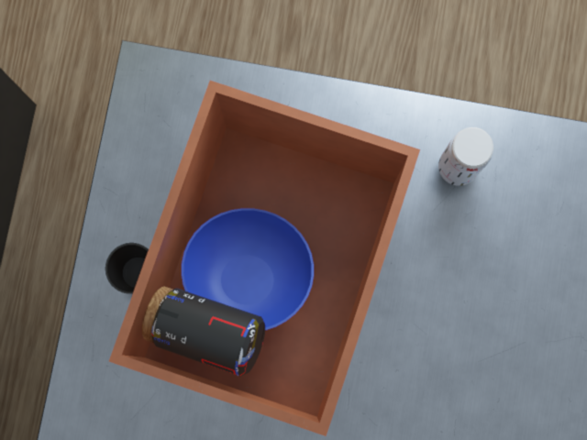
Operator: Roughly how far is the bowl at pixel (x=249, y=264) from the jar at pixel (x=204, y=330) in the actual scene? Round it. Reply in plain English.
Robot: From the bowl at pixel (x=249, y=264) to the jar at pixel (x=204, y=330) it is 0.2 m.
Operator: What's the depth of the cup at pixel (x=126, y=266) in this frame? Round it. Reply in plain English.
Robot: From the lens, the cup at pixel (x=126, y=266) is about 1.7 m away.
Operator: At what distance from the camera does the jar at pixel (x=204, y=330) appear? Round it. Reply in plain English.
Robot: From the lens, the jar at pixel (x=204, y=330) is about 1.4 m away.
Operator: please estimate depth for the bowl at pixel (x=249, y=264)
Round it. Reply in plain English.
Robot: Relative to the camera, the bowl at pixel (x=249, y=264) sits at a depth of 1.6 m.
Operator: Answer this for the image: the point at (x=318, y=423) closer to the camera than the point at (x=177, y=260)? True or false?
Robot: true
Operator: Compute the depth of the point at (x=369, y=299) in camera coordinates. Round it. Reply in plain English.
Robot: The point at (x=369, y=299) lies at roughly 1.4 m from the camera.
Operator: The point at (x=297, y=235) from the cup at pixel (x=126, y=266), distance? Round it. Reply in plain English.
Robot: Taking depth into account, the point at (x=297, y=235) and the cup at pixel (x=126, y=266) are 0.3 m apart.
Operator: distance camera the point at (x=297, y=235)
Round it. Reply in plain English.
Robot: The point at (x=297, y=235) sits 1.6 m from the camera.
